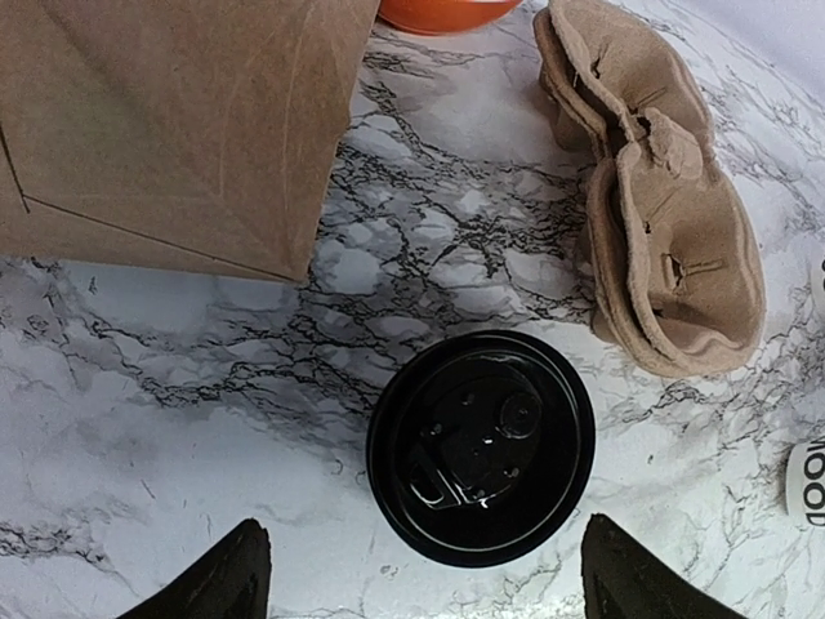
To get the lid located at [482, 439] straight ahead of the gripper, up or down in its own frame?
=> down
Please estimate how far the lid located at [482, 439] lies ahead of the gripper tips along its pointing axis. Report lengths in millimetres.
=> 70 millimetres
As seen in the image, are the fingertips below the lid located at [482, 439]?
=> yes
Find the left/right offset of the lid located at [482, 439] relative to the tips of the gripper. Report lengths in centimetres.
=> 2.4 centimetres right
